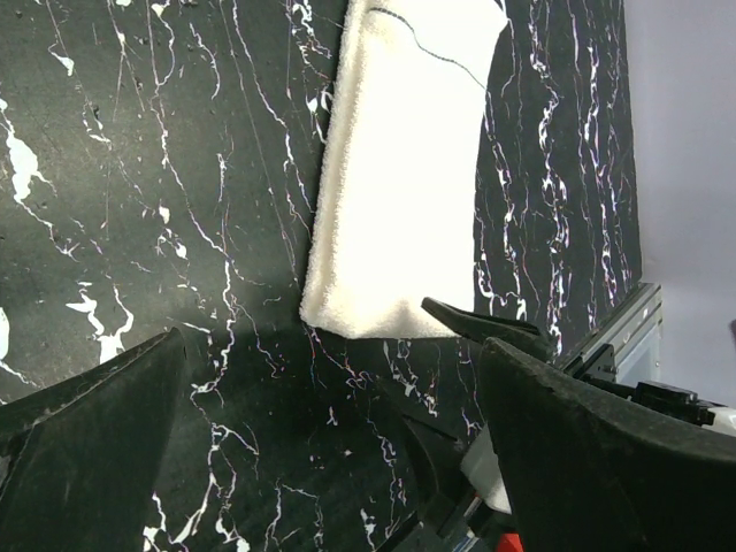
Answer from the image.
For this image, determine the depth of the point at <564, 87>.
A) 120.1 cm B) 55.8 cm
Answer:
B
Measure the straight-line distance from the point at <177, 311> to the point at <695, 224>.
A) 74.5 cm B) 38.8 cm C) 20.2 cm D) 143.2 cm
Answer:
A
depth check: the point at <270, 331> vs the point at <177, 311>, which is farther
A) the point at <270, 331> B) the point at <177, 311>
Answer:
A
